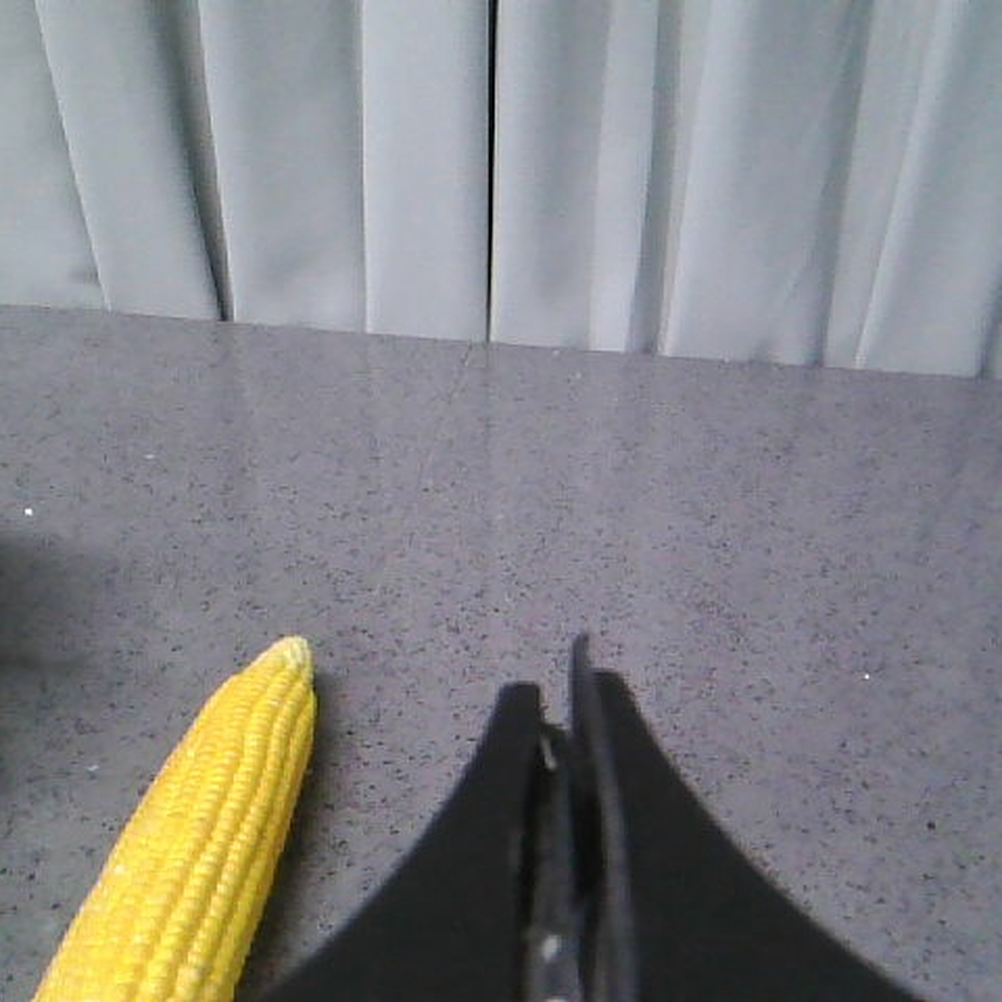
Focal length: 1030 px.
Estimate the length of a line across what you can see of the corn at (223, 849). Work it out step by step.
Real size: about 4.7 cm
Edge pixels: (141, 805), (272, 875)
Size in the image = sqrt((272 - 141)^2 + (875 - 805)^2) = 149 px
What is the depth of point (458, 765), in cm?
40.4
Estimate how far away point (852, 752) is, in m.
0.420
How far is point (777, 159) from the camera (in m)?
0.671
